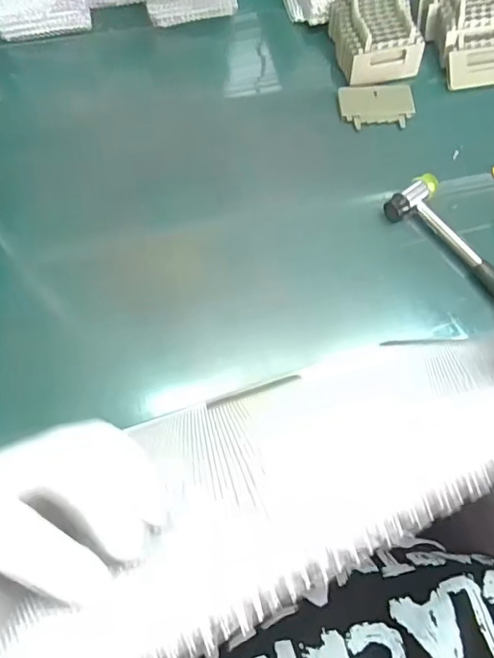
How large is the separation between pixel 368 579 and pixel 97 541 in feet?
0.596

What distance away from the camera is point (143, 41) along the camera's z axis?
646mm

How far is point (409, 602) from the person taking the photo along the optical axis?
0.272 m

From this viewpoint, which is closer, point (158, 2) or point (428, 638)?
point (428, 638)

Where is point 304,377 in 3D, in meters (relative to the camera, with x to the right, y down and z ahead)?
(0.049, 0.041, 0.430)

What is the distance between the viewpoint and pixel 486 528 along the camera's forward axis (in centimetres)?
57.6

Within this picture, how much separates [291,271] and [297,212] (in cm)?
9.2

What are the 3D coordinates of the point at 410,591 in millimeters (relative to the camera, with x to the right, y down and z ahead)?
(91, 145, 277)

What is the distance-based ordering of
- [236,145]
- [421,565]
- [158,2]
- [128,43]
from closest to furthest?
[421,565], [158,2], [128,43], [236,145]

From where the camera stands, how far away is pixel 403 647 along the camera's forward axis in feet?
0.833

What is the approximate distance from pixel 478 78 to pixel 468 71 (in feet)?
0.051

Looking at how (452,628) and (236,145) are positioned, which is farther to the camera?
(236,145)

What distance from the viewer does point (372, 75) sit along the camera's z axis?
578 millimetres

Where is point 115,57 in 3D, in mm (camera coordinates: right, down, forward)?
(-170, -351, 651)

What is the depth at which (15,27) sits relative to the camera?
22.62 inches

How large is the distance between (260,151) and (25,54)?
0.330m

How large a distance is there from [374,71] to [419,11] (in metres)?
0.101

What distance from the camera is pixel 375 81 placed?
23.05 inches

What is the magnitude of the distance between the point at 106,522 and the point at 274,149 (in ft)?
2.170

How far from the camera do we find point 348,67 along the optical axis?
57.1 cm

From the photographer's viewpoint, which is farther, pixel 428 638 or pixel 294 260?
pixel 294 260

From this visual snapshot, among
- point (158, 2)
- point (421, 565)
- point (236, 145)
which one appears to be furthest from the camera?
point (236, 145)

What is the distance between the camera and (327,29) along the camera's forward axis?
0.608 metres
